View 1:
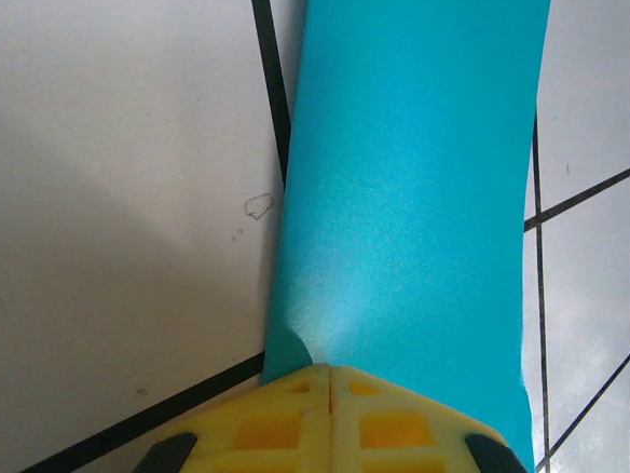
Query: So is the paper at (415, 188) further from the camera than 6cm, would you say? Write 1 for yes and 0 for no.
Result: 1
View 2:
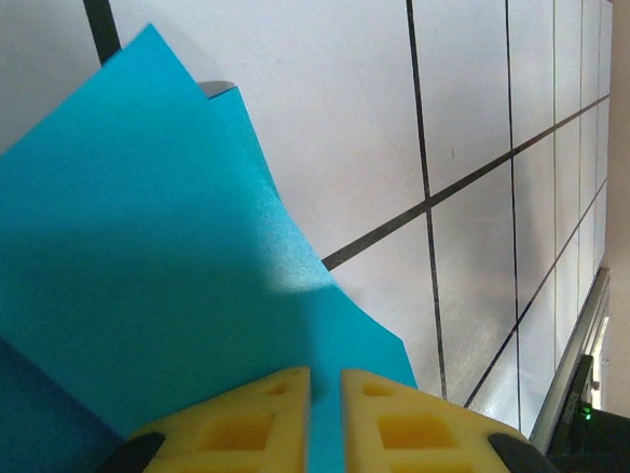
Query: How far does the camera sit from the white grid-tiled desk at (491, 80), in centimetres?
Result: 19.2
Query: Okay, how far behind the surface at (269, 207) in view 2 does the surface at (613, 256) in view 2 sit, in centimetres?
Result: 51.7
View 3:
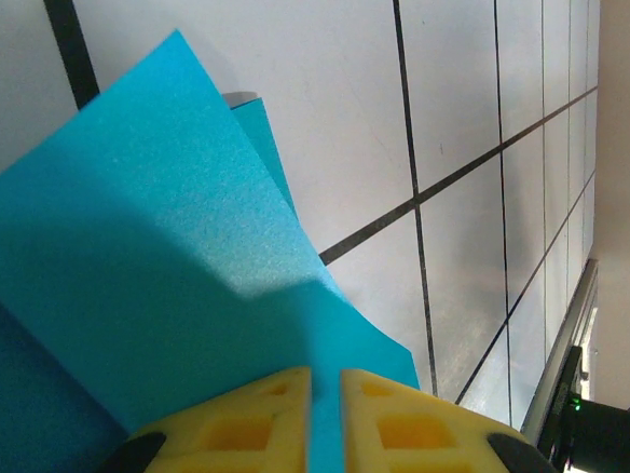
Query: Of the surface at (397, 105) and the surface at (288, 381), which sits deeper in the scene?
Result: surface at (397, 105)
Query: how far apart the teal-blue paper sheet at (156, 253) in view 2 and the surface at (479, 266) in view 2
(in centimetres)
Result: 16.1
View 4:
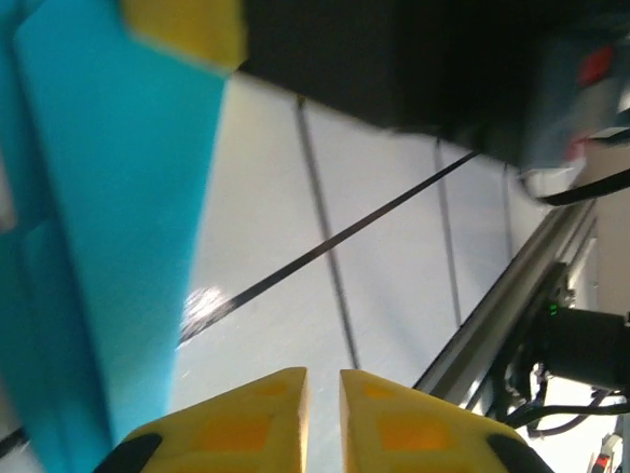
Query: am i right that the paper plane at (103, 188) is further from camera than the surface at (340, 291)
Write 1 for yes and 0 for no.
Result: 0
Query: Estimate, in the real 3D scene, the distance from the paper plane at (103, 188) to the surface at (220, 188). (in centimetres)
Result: 3.5
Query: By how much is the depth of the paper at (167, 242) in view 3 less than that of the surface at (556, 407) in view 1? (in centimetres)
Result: 10.6
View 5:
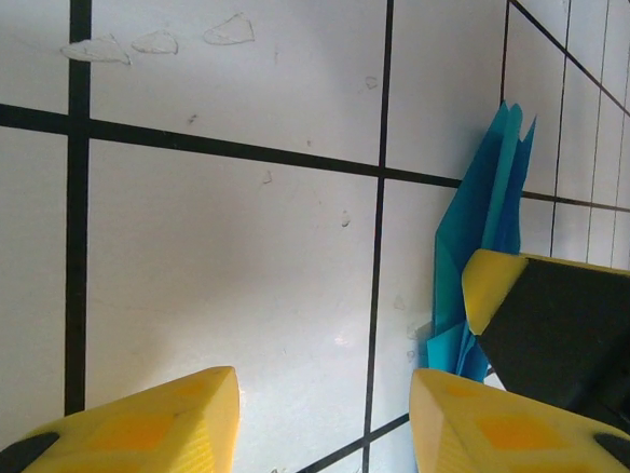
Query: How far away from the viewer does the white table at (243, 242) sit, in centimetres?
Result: 11.5
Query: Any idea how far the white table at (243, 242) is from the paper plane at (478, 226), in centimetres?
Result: 13.1
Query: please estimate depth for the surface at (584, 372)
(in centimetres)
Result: 13.1
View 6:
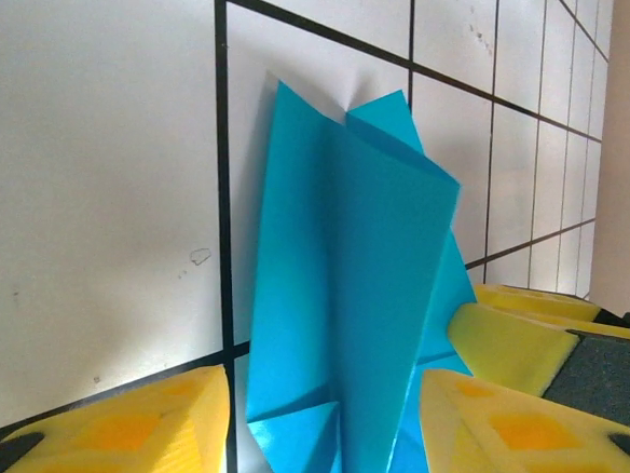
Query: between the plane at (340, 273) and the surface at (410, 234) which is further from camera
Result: plane at (340, 273)
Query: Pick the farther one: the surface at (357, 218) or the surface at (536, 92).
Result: surface at (536, 92)
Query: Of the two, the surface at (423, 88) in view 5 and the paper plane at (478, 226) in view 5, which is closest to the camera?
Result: surface at (423, 88) in view 5
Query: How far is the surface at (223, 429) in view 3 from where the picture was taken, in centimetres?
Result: 7.2
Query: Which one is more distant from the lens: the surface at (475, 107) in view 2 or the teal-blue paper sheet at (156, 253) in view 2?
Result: surface at (475, 107) in view 2
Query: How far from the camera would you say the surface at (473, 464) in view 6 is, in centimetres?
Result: 6.5
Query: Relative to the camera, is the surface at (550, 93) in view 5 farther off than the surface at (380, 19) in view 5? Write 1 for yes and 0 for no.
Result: 1
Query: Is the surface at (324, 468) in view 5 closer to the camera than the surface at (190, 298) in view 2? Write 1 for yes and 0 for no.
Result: 0
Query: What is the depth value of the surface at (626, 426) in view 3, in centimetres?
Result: 36.0
